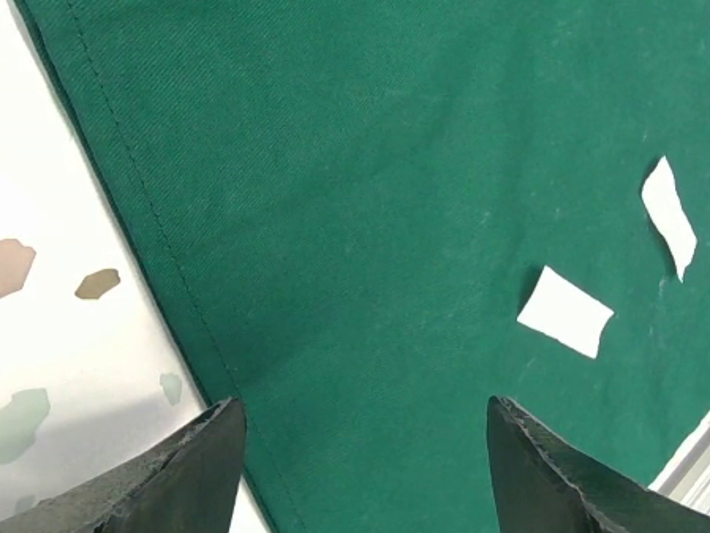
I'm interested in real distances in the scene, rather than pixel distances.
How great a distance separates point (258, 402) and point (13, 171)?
0.084 metres

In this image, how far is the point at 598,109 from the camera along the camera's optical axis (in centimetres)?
24.4

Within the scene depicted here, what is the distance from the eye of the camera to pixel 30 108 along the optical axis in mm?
133

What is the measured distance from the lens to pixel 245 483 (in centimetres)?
18.1

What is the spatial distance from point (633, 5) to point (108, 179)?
21.3cm

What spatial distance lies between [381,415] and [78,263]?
107mm

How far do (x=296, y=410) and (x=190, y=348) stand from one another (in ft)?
0.133

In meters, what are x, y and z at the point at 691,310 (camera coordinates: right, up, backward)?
(0.188, -0.024, -0.329)

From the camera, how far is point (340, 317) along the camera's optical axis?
0.614ft

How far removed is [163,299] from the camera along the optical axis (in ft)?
0.509

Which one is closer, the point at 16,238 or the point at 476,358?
the point at 16,238

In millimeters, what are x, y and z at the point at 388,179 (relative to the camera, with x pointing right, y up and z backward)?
(10, 26, -188)

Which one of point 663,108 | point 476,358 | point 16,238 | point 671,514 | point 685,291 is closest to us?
point 671,514

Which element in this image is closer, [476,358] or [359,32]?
[359,32]

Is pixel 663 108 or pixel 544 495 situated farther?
pixel 663 108

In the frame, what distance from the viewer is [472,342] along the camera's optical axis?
225 mm

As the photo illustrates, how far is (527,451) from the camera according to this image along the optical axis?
0.104 metres

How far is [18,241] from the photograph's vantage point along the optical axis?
136 millimetres

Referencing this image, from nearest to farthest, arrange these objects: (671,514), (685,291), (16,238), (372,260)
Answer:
(671,514), (16,238), (372,260), (685,291)

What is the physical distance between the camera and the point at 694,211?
0.308 m

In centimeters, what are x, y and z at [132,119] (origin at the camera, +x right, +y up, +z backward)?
(-4.9, 3.2, -14.3)

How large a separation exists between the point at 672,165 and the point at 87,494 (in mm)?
286
